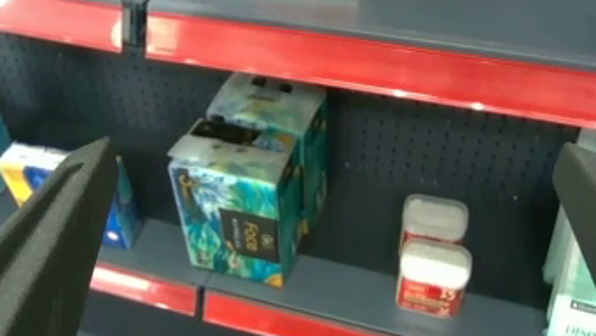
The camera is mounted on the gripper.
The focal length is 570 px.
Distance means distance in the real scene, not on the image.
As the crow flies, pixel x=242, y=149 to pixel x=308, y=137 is 0.093 m.
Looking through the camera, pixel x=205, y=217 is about 0.678 m away.
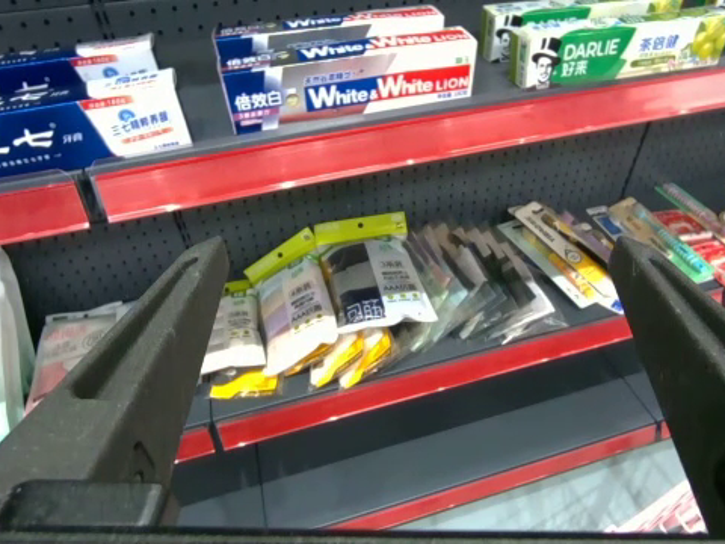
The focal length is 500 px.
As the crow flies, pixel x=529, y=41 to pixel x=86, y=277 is 0.718 m.
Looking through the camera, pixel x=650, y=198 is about 0.964 m away.
